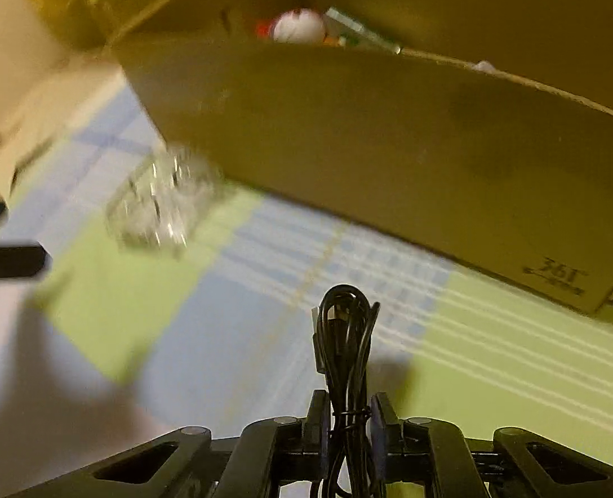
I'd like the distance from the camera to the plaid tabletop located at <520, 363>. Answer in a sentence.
The plaid tabletop located at <520, 363> is at a depth of 0.196 meters.

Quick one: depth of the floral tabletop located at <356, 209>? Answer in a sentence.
I can't spot any floral tabletop.

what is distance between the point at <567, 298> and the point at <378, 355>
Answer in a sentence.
Going straight from the point at <567, 298> to the point at <378, 355> covers 0.110 meters.

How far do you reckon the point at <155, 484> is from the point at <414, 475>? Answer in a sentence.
The segment joining the point at <155, 484> and the point at <414, 475> has a length of 0.055 meters.

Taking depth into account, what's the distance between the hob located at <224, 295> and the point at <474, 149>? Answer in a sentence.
I can't see the hob here.

